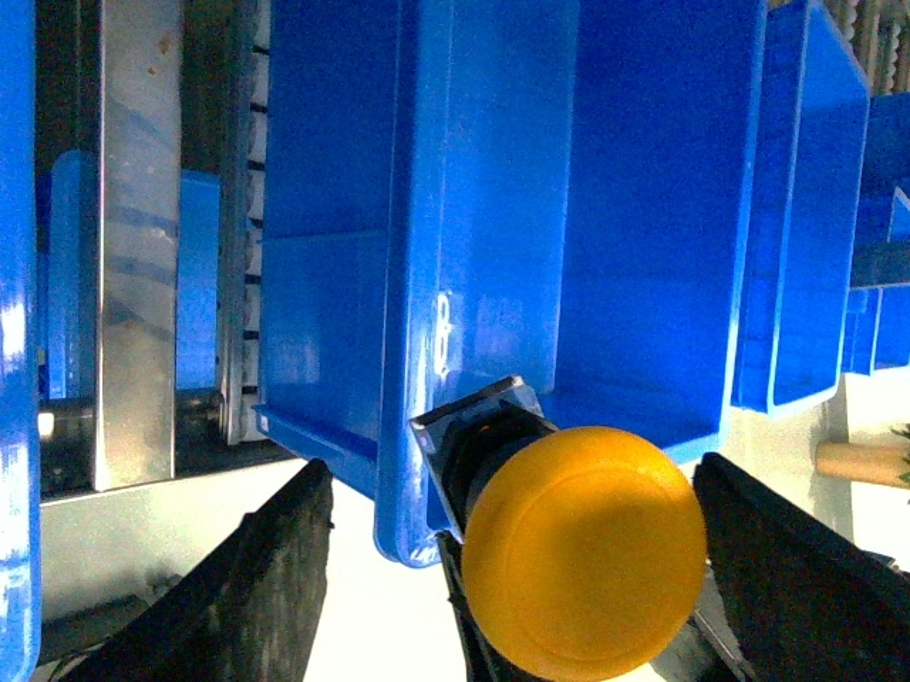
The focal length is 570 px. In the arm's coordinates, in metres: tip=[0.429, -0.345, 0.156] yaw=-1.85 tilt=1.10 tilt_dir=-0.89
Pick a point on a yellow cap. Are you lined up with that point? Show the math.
Yellow cap: at (586, 553)
Where the gripper would land if lowered straight down: (503, 467)
Error right in the picture ≈ -0.003 m
Error up in the picture ≈ -0.013 m
Picture right, in the arm's axes = (cos(yaw), sin(yaw)) = (cos(-1.85), sin(-1.85)) = (-0.276, -0.961)
Picture up, in the arm's axes = (-sin(yaw), cos(yaw)) = (0.961, -0.276)
Move = error right × picture right + error up × picture up = -0.003 × (-0.276, -0.961) + (-0.013) × (0.961, -0.276) = (-0.012, 0.006) m
New position = tip + move = (0.429, -0.345) + (-0.012, 0.006) = (0.417, -0.339) m
Length of the move = √((-0.012)² + 0.006²) = 0.013 m
Lined up (within 0.02 m)? 0.013 < 0.02, so yes
